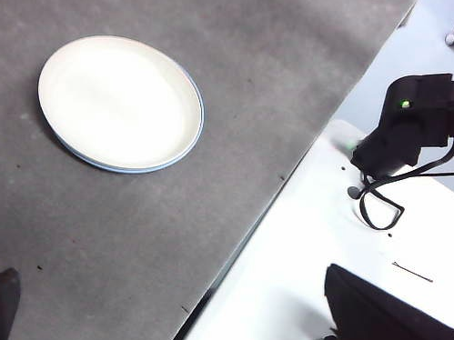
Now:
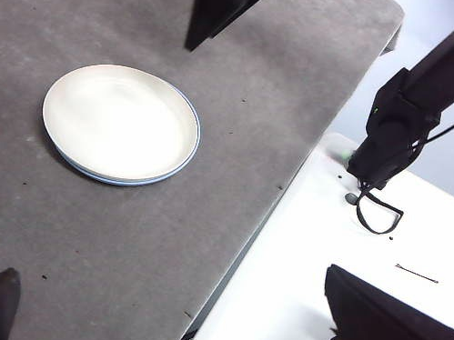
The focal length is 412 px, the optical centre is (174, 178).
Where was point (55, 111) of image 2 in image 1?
[51, 87]
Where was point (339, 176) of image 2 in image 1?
[343, 168]
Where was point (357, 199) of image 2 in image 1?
[359, 193]
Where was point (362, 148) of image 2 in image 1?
[369, 140]
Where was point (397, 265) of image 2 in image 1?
[394, 263]
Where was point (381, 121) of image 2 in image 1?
[396, 120]
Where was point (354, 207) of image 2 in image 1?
[356, 202]
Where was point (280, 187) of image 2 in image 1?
[282, 177]
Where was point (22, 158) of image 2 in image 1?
[15, 138]
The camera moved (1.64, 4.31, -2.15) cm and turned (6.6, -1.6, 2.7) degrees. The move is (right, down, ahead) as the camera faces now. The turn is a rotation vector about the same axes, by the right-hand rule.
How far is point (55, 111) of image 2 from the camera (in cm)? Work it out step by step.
In image 1: (51, 87)
Lens distortion: small
Corrected for the turn = (51, 87) rotated by (-6.6, 1.6, -2.7) degrees = (63, 142)
Disparity in y = 142 − 111 = 31 px
Pixels from centre = 142 − 178 = -36 px
Depth = (focal length × move down − pixels from centre × move ahead) ÷ disparity = (412 × 4.31 − (-36) × (-2.15)) ÷ 31 = (1775.72 − 77.4) ÷ 31 = 1698.32 ÷ 31 = 54.8 cm
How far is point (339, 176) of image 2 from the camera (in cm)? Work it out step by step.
In image 1: (343, 168)
Lens distortion: small
Corrected for the turn = (343, 168) rotated by (-6.6, 1.6, -2.7) degrees = (358, 207)
Disparity in y = 207 − 176 = 31 px
Pixels from centre = 207 − 178 = 29 px
Depth = (focal length × move down − pixels from centre × move ahead) ÷ disparity = (412 × 4.31 − 29 × (-2.15)) ÷ 31 = (1775.72 − (-62.35)) ÷ 31 = 1838.07 ÷ 31 = 59.3 cm
